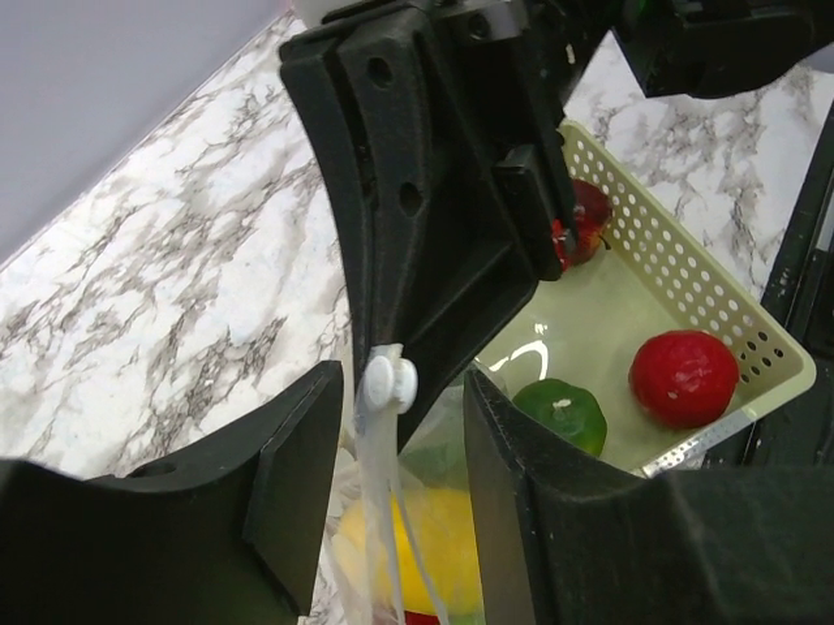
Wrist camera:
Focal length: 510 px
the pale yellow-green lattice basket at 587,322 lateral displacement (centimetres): right: 16
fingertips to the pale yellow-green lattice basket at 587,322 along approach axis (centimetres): 21
